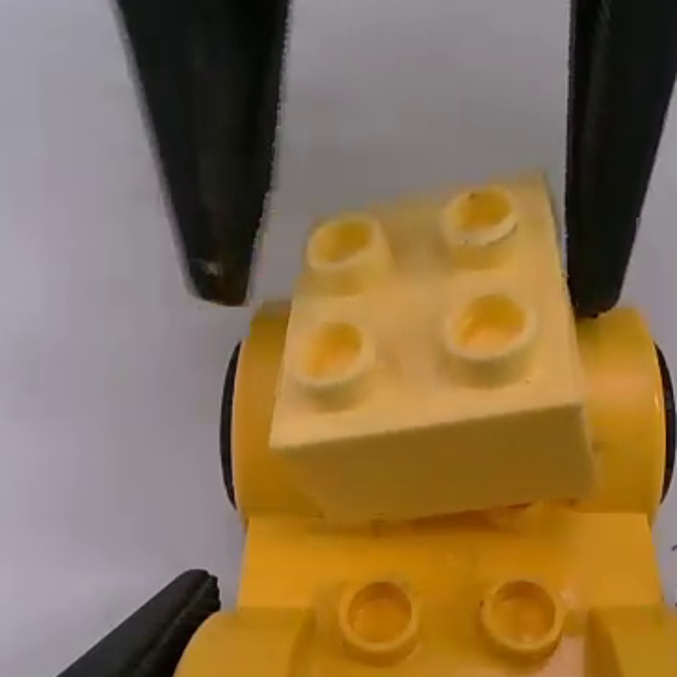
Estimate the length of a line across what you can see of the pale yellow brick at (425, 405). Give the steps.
Actual size: about 3.9 cm
Edges: (399, 203), (440, 515)
Size in the image = sqrt((440 - 399)^2 + (515 - 203)^2) = 315 px
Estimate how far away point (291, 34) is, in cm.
21.3
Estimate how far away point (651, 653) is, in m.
0.07
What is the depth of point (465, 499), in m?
0.08
